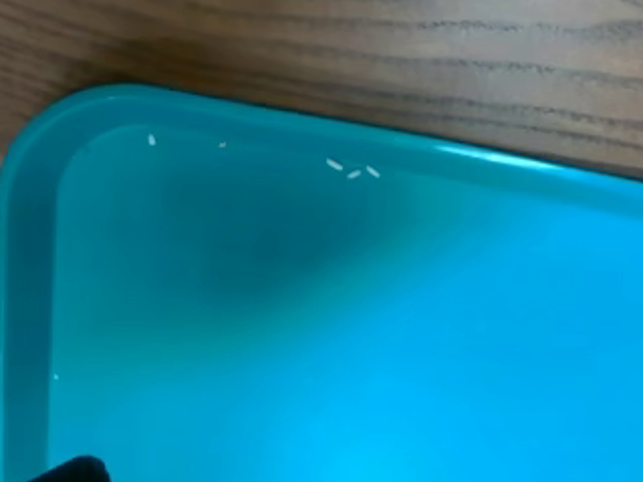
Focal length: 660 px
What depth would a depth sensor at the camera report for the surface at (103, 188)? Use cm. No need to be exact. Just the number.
25
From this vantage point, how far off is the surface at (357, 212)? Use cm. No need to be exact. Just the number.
25
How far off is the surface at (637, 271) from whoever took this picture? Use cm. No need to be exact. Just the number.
25
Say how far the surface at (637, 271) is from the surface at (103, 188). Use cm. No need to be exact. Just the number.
21
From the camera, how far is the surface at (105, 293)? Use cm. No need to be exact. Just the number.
26
